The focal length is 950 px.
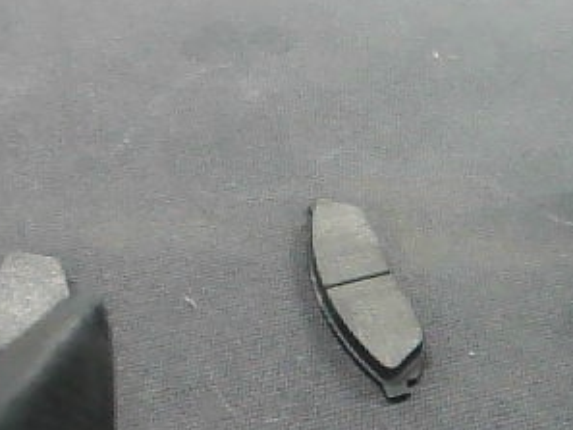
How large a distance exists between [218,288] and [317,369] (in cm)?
6.2

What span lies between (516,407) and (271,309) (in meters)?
0.115

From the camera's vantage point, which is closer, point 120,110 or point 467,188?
point 467,188

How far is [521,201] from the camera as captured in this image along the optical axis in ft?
1.595

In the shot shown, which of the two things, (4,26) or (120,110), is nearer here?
(120,110)

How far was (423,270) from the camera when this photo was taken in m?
0.452

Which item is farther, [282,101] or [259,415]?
[282,101]

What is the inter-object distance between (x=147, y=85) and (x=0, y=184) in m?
0.103

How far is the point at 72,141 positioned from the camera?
1.681 feet

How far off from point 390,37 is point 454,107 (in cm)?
7.7

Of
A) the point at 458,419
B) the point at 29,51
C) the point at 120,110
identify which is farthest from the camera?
the point at 29,51

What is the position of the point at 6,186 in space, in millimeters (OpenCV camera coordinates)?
(-137, -15, 487)

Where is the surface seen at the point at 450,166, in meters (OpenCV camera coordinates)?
(0.087, -0.025, 0.504)

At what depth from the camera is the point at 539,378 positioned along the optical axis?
41.1 cm

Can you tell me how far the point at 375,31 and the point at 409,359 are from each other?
258mm

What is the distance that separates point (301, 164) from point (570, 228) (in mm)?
142

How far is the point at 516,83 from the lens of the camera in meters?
0.558

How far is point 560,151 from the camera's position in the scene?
51.5cm

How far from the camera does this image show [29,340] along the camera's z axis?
0.115 meters

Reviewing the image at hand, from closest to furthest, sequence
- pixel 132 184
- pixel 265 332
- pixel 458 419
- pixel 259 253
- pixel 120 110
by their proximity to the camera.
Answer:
pixel 458 419
pixel 265 332
pixel 259 253
pixel 132 184
pixel 120 110

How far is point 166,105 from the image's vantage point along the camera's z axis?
53.6 centimetres

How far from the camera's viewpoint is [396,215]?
1.568 ft

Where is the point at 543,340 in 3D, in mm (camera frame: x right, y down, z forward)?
(115, 56, 425)
